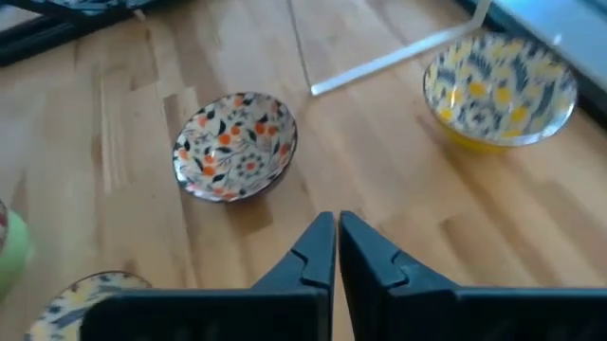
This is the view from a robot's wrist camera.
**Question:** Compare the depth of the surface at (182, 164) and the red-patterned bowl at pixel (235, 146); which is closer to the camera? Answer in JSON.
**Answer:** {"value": "surface at (182, 164)"}

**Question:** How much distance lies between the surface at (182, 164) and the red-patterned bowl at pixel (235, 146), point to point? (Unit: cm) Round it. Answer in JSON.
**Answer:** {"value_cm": 6}

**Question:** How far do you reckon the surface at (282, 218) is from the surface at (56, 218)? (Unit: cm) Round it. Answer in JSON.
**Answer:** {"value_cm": 27}

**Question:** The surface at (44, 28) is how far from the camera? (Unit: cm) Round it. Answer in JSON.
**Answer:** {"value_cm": 51}

